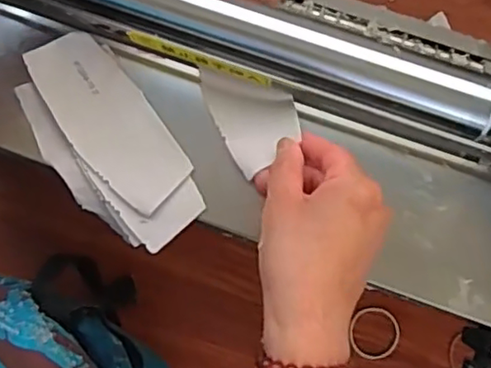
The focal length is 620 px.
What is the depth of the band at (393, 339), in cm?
58.4
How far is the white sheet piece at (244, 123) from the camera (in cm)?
42.3
